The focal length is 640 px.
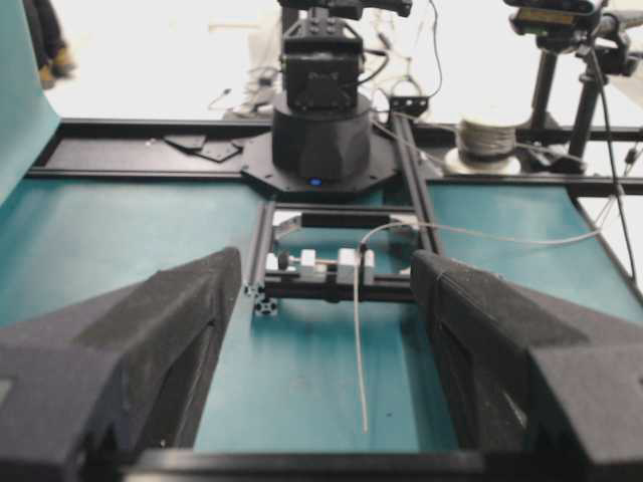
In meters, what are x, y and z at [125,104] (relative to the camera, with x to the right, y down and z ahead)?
(-0.619, -0.441, 2.132)

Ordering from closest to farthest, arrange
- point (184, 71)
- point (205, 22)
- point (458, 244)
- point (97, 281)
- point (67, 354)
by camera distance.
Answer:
point (67, 354), point (97, 281), point (458, 244), point (184, 71), point (205, 22)

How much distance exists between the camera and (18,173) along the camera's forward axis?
745mm

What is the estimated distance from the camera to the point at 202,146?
843 millimetres

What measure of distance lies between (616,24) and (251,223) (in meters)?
0.448

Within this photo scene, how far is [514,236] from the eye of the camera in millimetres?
687

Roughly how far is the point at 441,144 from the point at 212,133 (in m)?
0.308

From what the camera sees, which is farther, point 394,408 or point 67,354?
point 394,408

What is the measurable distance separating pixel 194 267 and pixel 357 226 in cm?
51.9

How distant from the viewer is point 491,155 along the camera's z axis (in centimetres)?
77.0

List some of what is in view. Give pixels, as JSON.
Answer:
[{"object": "wire spool", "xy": [485, 137]}]

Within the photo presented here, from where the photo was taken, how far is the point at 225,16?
298.4cm

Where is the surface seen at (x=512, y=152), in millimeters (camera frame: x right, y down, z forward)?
(250, -105, 790)

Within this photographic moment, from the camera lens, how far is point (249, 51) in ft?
8.590

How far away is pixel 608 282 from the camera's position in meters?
0.625

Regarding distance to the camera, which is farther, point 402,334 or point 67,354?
point 402,334

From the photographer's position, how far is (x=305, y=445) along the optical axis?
459mm

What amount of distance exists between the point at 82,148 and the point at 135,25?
2.306 metres
